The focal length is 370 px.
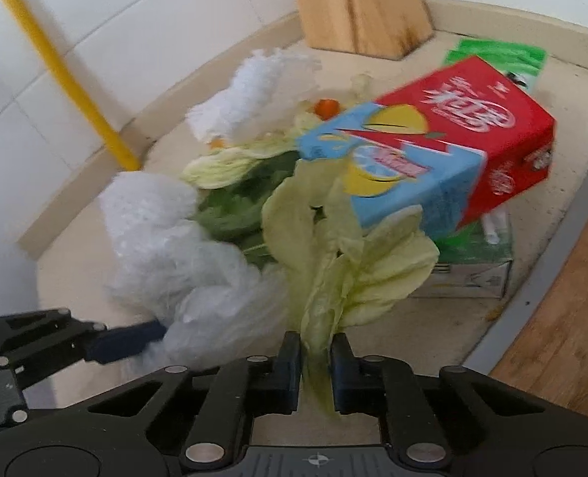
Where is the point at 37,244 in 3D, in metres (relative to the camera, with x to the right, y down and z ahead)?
(-0.331, 0.004, 0.402)

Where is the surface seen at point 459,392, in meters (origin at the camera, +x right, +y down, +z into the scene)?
(0.037, 0.034, 0.073)

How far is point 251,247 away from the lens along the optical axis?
0.253 meters

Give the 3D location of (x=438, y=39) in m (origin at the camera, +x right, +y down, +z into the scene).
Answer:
(0.159, -0.229, 0.361)

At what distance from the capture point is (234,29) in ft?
1.458

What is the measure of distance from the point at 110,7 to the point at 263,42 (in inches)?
8.42

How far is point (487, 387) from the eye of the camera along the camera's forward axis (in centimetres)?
7.4

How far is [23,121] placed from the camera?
13.39 inches

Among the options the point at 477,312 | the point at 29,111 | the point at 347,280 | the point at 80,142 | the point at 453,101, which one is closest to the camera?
the point at 347,280

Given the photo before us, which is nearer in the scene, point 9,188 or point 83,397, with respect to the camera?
point 83,397

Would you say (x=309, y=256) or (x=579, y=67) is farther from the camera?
(x=579, y=67)

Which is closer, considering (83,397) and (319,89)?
(83,397)

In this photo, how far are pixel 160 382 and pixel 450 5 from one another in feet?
1.443

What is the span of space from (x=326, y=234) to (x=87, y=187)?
0.402 m

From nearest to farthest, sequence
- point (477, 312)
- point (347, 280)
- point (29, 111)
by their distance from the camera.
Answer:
point (347, 280) < point (477, 312) < point (29, 111)

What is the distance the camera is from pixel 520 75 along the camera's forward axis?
17.8cm

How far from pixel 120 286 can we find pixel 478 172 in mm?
222

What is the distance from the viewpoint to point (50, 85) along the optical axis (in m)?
0.342

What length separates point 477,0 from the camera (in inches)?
12.32

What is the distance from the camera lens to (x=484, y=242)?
0.152 meters

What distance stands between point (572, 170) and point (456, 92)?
122mm

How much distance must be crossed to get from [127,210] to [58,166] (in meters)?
0.229

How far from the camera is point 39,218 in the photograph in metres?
0.392
